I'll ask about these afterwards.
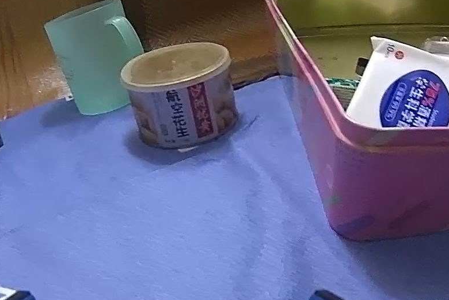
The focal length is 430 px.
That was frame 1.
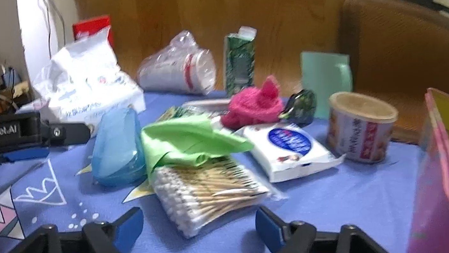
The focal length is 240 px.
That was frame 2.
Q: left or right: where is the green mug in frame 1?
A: left
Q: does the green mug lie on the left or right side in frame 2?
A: right
